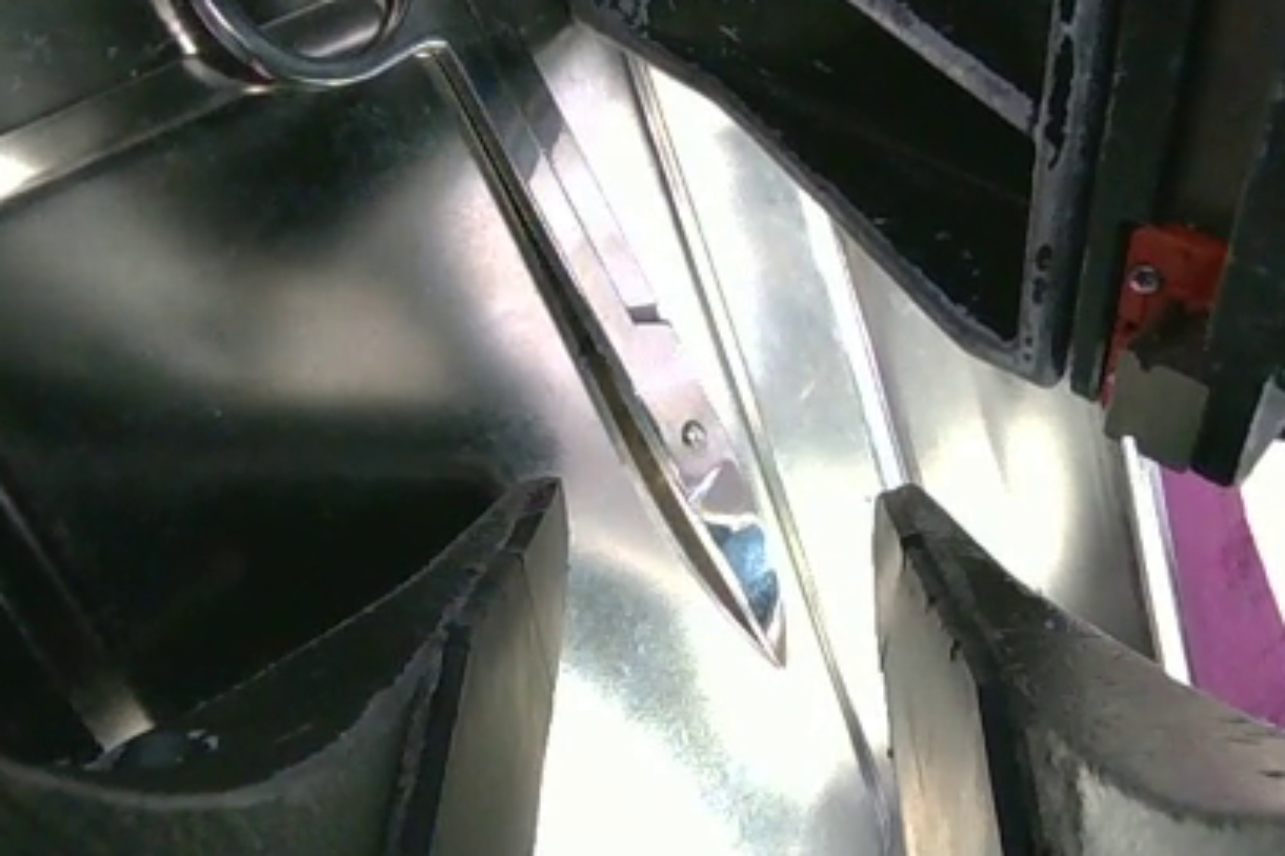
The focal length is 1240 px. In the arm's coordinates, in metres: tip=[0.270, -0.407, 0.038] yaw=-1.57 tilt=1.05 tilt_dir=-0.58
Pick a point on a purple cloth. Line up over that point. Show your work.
Purple cloth: pixel (1242, 658)
Where the gripper would land: (608, 494)
Offset right in the image: about 0.202 m
Offset up in the image: about -0.067 m
Image right, in the arm's axes = (cos(yaw), sin(yaw)) = (cos(-1.57), sin(-1.57)) = (0.001, -1.000)
Image up, in the arm's axes = (-sin(yaw), cos(yaw)) = (1.000, 0.001)
Move = offset right * image right + offset up * image up = 0.202 * (0.001, -1.000) + (-0.067) * (1.000, 0.001) = (-0.067, -0.202) m
Target = tip + move = (0.270, -0.407) + (-0.067, -0.202) = (0.203, -0.609) m
Distance to move = sqrt((-0.067)^2 + (-0.202)^2) = 0.213 m
Already lined up (within 0.02 m)? 0.213 >= 0.02, so no
